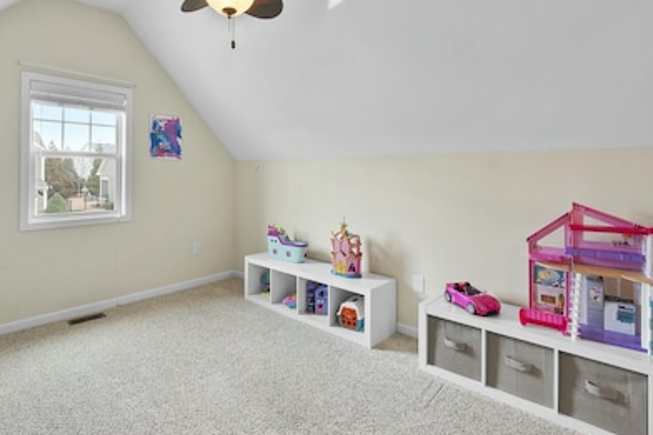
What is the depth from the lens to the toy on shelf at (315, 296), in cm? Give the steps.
Edge pixels: (317, 282), (316, 314)
True span across the view ~ 26.8 cm
Span in pixels = sqrt((317 - 316)**2 + (314 - 282)**2) = 32 px
Focal length ~ 390 px
Distance = focal length * true span / span in pixels = 390 * 26.8 / 32 = 326.6 cm
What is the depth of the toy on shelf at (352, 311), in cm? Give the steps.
Edge pixels: (353, 296), (353, 330)
True span across the view ~ 25.2 cm
Span in pixels = 330 - 296 = 34 px
Distance = focal length * true span / span in pixels = 390 * 25.2 / 34 = 289.1 cm
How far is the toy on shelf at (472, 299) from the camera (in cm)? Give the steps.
Edge pixels: (446, 284), (499, 312)
True span across the view ~ 35.6 cm
Span in pixels = sqrt((499 - 446)**2 + (312 - 284)**2) = 60 px
Distance = focal length * true span / span in pixels = 390 * 35.6 / 60 = 231.4 cm
